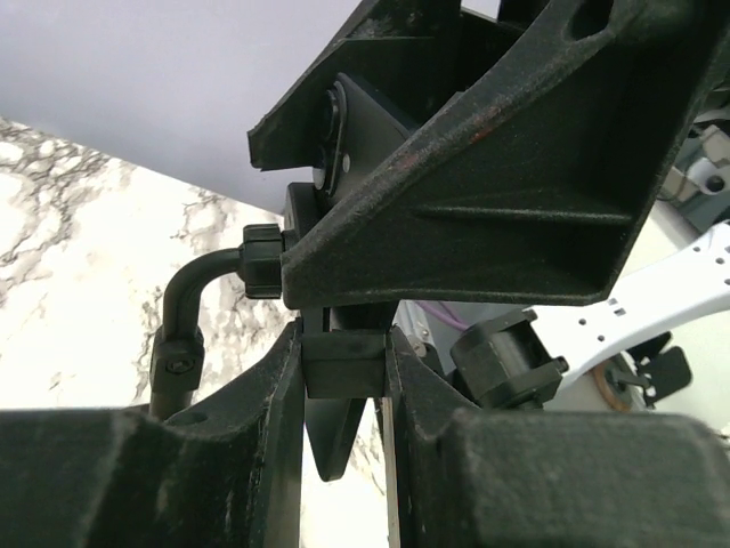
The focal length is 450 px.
Q: Give the depth of point <39, 49> relative to the camera.
1. 22.8 cm 2. 39.5 cm 3. 13.2 cm
A: 2
Q: Please determine how far apart point <608, 196> and point <406, 345> are.
1. 3.7 cm 2. 2.3 cm 3. 6.2 cm
A: 3
Q: Check whether point <343, 204> lies at a greater depth than point <406, 345>.
1. Yes 2. No
A: 2
Q: How far is point <608, 196> from me, looking through this camera?
1. 18.0 cm 2. 30.9 cm 3. 10.5 cm 4. 6.1 cm
A: 3
Q: Which is the more faraway one, point <580, 268> or point <142, 266>?
1. point <580, 268> 2. point <142, 266>
A: 2
Q: Point <39, 49> is how far from point <614, 22>?
1. 17.2 cm 2. 49.1 cm 3. 29.0 cm
A: 2
Q: Along the viewing direction, how far away is point <614, 22>?
1. 3.7 cm 2. 7.7 cm
A: 2
